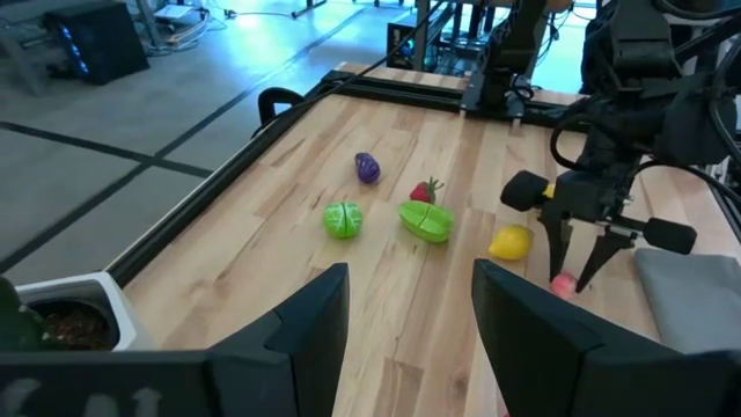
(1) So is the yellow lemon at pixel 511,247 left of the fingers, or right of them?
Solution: Right.
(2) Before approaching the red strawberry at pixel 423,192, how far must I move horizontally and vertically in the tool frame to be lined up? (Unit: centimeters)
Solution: Right by 6 centimeters, down by 10 centimeters.
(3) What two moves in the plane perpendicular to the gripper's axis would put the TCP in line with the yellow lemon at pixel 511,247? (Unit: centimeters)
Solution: Right by 15 centimeters, down by 14 centimeters.
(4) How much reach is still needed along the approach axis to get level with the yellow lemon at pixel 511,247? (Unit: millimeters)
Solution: 315 millimeters.
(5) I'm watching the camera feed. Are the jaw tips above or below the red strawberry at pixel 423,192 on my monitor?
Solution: Below.
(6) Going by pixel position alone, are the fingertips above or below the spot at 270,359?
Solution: Above.
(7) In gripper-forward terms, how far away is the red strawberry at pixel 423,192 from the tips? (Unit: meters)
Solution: 0.42 meters.
